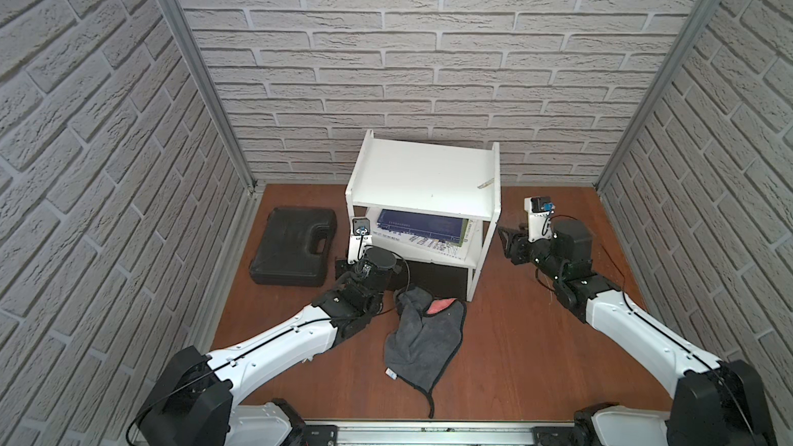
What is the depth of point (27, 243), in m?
0.53
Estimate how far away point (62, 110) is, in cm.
57.4
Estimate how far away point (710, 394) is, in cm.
41.7
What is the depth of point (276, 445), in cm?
62.8
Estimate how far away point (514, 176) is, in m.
1.26
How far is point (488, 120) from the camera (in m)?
1.09
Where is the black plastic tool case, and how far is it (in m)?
(276, 247), 1.002 m
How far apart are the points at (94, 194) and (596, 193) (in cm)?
133.6
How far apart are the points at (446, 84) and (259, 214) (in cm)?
67.9
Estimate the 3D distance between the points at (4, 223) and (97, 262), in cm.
17.0
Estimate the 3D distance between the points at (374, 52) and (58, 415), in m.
0.93
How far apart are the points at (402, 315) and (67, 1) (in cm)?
83.2
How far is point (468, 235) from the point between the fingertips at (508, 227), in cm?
9.3
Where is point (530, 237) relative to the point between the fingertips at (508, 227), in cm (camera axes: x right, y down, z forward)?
1.6, 1.8, -10.8
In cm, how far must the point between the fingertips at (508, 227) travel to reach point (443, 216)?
22.3
